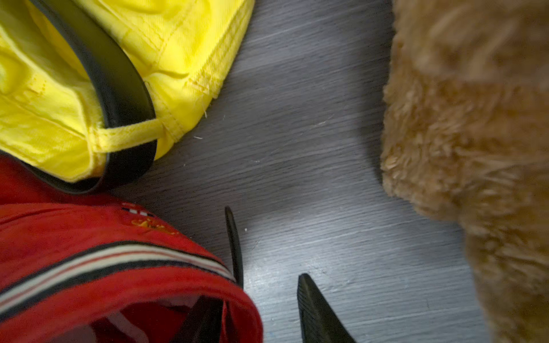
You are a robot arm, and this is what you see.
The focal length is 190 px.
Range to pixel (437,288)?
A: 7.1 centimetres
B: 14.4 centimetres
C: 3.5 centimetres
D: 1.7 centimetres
B
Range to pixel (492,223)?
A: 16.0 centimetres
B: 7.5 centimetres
B
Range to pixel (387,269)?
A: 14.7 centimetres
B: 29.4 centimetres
A
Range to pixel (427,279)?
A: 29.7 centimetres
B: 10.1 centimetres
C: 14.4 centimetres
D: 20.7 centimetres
C
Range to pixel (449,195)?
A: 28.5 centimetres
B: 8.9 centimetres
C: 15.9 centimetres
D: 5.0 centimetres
B
